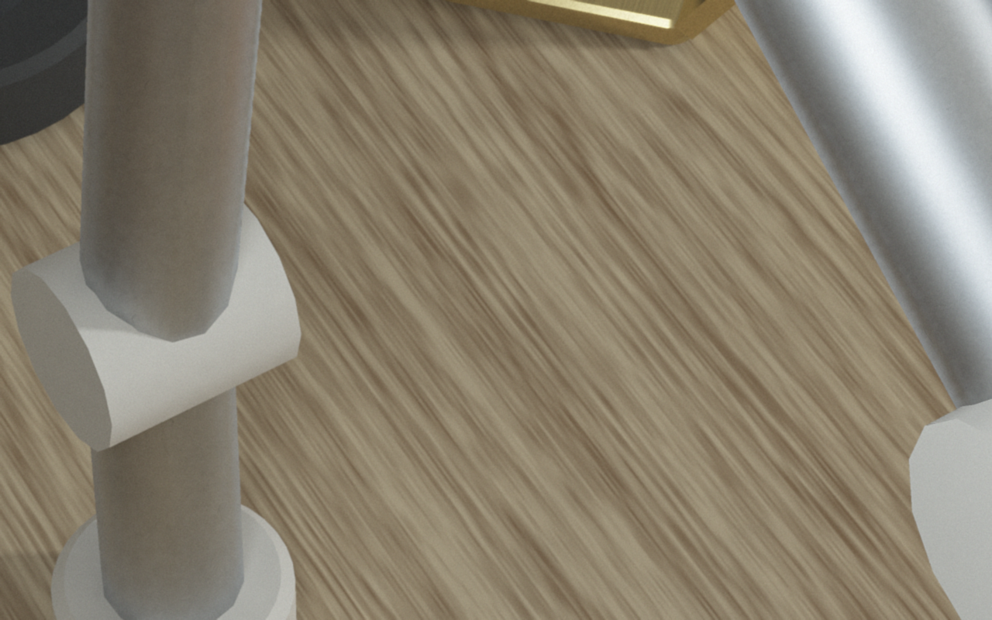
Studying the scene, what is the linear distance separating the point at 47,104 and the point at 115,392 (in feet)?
0.960

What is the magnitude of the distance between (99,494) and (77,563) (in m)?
0.054

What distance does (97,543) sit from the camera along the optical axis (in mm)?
1196

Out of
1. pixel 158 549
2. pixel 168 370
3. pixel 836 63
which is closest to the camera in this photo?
pixel 836 63

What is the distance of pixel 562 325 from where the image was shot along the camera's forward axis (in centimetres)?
130.3

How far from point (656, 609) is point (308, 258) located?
180mm

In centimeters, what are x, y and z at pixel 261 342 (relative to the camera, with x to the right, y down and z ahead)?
(-6.4, 0.9, 109.0)

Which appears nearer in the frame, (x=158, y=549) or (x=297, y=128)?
(x=158, y=549)

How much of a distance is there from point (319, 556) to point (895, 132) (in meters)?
0.566

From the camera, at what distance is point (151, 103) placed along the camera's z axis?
3.236 feet

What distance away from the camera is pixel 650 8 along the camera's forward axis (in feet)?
4.539

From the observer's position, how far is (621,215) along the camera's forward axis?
1.336m

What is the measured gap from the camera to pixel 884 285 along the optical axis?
4.322 feet

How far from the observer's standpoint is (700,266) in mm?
1321

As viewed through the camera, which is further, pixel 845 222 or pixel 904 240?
pixel 845 222

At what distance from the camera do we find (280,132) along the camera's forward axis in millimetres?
1358

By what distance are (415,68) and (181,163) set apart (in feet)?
1.239

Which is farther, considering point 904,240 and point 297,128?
point 297,128

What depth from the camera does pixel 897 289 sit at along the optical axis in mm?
713

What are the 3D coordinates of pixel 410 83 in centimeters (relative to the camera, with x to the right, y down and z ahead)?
(-2.9, -7.7, 137.4)

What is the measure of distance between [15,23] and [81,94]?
0.034m

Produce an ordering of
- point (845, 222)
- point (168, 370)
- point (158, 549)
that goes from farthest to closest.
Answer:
point (845, 222)
point (158, 549)
point (168, 370)

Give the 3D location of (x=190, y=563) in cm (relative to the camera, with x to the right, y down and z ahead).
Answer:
(-8.8, 7.3, 115.3)
